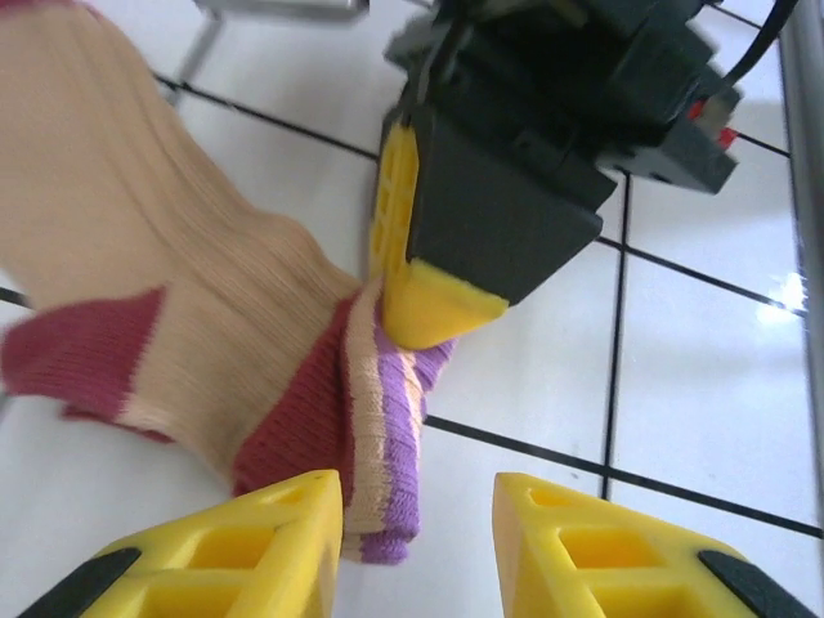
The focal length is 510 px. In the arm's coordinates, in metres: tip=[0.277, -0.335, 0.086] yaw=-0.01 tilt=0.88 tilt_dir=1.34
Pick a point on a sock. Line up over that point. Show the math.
Sock: pixel (196, 322)
Going straight down, the gripper lands at: (385, 502)
Error right in the picture ~ -0.056 m
Error up in the picture ~ 0.058 m
Picture right, in the arm's axes = (cos(yaw), sin(yaw)) = (cos(-0.01), sin(-0.01)) = (1.000, -0.010)
Picture up, in the arm's axes = (-sin(yaw), cos(yaw)) = (0.010, 1.000)
Move = error right * picture right + error up * picture up = -0.056 * (1.000, -0.010) + 0.058 * (0.010, 1.000) = (-0.055, 0.059) m
New position = tip + move = (0.277, -0.335) + (-0.055, 0.059) = (0.222, -0.276) m
Distance to move = sqrt((-0.055)**2 + 0.059**2) = 0.081 m
Already lined up (within 0.02 m)? 0.081 >= 0.02, so no
